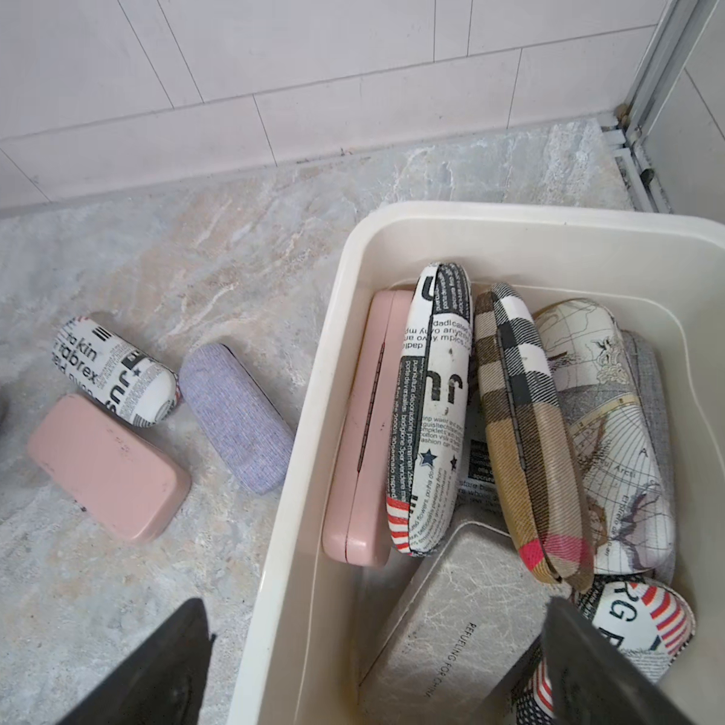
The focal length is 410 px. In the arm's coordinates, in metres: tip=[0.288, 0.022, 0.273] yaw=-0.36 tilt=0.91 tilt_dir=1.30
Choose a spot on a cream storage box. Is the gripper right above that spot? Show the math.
Cream storage box: pixel (498, 217)
Spot straight below the gripper: (405, 601)
Offset right in the image ≈ 0.068 m
Offset up in the image ≈ 0.195 m
Image right, in the arm's axes = (cos(yaw), sin(yaw)) = (cos(-0.36), sin(-0.36)) = (0.936, -0.352)
Image up, in the arm's axes = (-sin(yaw), cos(yaw)) = (0.352, 0.936)
Move = offset right × image right + offset up × image up = 0.068 × (0.936, -0.352) + 0.195 × (0.352, 0.936) = (0.132, 0.159) m
New position = tip + move = (0.288, 0.022) + (0.132, 0.159) = (0.420, 0.181) m
Length of the move = √(0.132² + 0.159²) = 0.207 m
Lined up (within 0.02 m)? 0.207 ≥ 0.02, so no
